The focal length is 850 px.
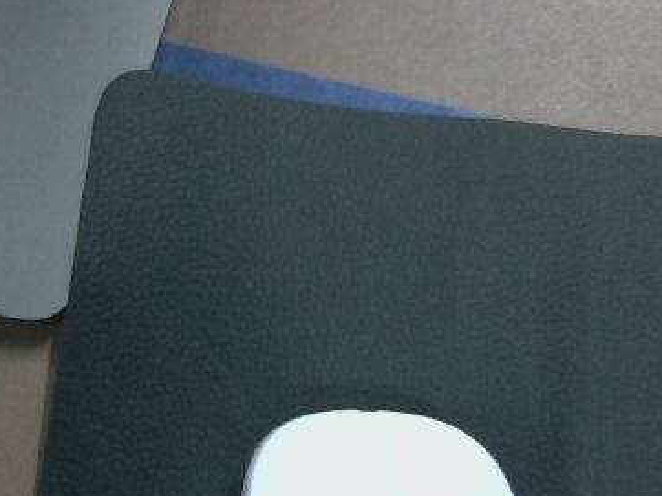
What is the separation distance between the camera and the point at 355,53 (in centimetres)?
21.4

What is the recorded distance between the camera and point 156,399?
0.18m

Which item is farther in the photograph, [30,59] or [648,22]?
[648,22]

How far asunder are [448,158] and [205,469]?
93 mm

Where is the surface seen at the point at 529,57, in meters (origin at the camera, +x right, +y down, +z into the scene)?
(0.050, -0.048, 0.218)

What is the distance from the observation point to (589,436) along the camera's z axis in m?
0.19

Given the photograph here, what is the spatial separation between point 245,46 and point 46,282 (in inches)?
3.00

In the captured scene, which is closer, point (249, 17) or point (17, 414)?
point (17, 414)

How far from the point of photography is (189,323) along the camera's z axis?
0.620 feet

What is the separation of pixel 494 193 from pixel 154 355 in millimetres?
89

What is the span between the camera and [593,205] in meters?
0.21

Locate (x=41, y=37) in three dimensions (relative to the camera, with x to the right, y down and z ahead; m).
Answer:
(-0.070, -0.051, 0.203)

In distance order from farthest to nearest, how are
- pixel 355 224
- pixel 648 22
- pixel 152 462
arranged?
1. pixel 648 22
2. pixel 355 224
3. pixel 152 462

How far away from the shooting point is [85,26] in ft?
0.67

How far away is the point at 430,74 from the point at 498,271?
0.174 feet

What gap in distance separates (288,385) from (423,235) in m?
0.05

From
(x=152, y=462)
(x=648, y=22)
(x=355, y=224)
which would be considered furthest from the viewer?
(x=648, y=22)

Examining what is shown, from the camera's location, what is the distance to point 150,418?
182mm

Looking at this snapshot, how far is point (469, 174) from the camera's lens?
207mm

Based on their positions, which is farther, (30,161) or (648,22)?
(648,22)

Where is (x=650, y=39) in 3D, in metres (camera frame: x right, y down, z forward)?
(0.082, -0.054, 0.223)

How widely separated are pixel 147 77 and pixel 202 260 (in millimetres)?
47

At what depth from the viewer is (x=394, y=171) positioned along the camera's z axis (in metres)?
0.20
